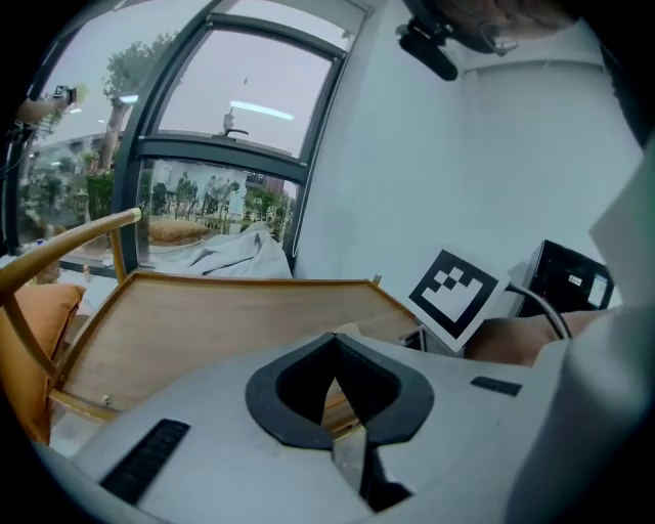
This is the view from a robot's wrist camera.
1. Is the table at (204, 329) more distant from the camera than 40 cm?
no
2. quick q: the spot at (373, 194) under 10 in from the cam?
no
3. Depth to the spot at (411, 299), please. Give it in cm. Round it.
12 cm
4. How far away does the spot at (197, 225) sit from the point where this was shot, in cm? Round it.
64 cm
